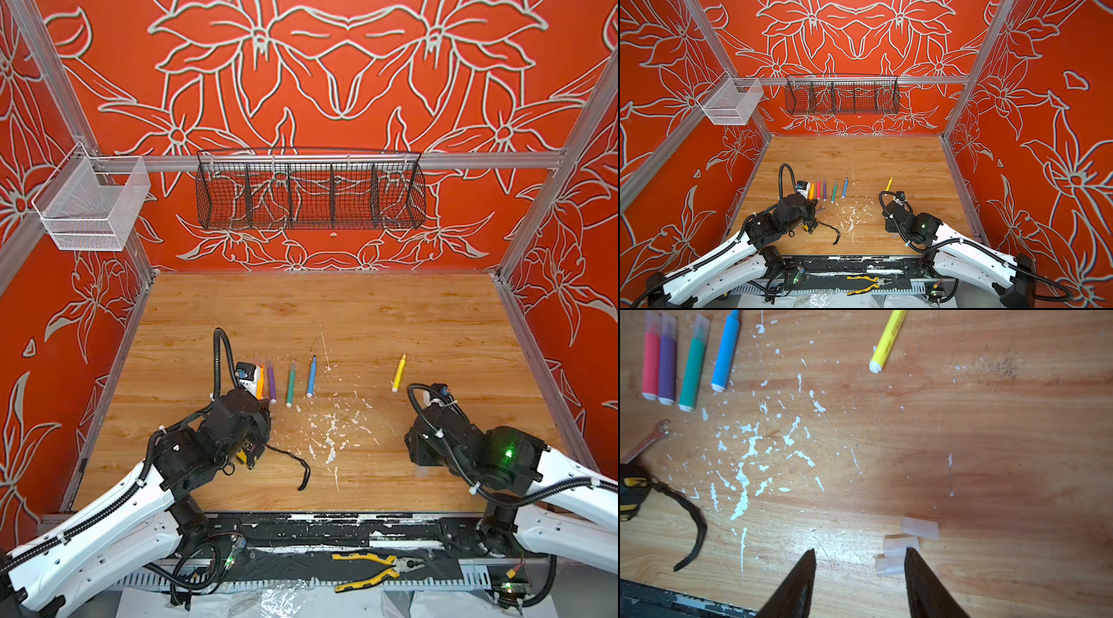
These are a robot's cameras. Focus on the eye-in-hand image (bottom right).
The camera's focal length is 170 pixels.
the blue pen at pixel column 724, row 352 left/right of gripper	left
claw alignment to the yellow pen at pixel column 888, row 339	right by 3.4 cm, up by 11.3 cm
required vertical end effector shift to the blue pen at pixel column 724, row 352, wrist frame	up by 10.3 cm
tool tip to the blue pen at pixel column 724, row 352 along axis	21.6 cm
